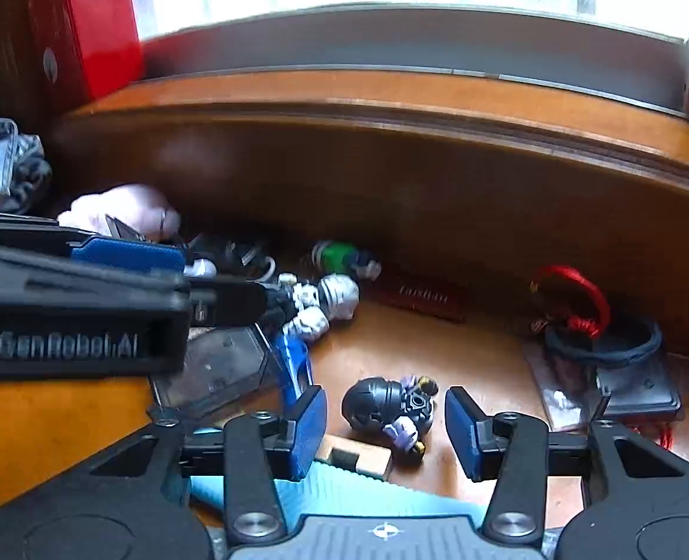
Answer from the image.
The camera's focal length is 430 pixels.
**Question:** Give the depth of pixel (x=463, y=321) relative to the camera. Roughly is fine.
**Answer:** 22 cm

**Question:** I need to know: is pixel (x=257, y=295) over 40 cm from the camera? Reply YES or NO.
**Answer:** NO

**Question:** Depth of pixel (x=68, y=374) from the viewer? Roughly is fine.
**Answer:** 8 cm

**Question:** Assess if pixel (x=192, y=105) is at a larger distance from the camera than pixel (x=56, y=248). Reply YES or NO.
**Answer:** YES

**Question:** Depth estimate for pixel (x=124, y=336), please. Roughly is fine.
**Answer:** 10 cm

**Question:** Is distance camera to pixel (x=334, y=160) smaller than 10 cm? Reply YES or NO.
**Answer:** NO

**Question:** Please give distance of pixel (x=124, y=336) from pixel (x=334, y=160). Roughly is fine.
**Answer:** 17 cm

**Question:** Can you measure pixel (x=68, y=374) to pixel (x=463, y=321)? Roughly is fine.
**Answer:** 19 cm

